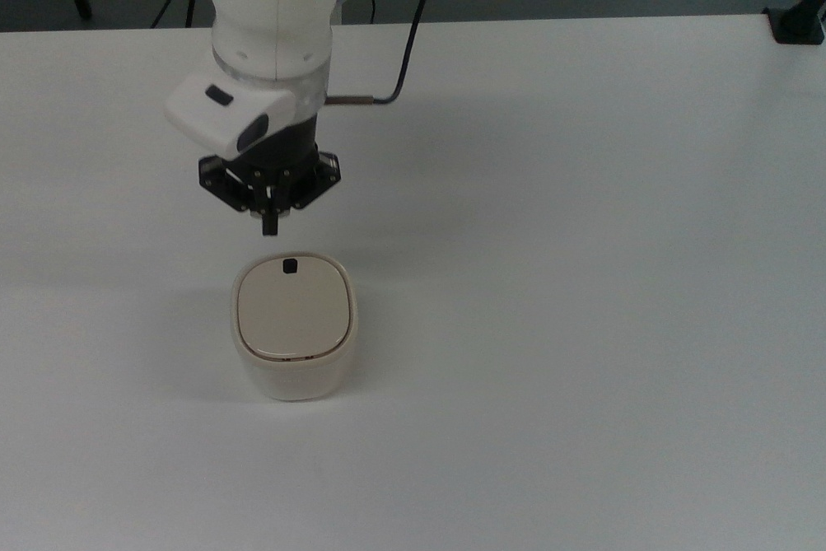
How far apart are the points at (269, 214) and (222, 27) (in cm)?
23.0
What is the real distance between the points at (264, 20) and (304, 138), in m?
0.13
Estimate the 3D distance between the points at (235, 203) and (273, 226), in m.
0.05
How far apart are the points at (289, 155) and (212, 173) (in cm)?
8.6
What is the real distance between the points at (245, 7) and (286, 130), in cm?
11.5
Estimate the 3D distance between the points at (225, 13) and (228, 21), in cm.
0.6
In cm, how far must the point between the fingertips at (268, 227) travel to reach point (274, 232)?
1.4
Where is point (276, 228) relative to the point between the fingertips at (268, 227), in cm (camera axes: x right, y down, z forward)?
0.9, 0.2, -1.5
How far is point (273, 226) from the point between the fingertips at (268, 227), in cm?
2.0
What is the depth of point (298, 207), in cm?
68.8
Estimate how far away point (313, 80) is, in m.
0.54
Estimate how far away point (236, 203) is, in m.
0.68
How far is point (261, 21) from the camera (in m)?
0.48
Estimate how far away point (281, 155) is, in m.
0.59
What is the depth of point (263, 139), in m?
0.58
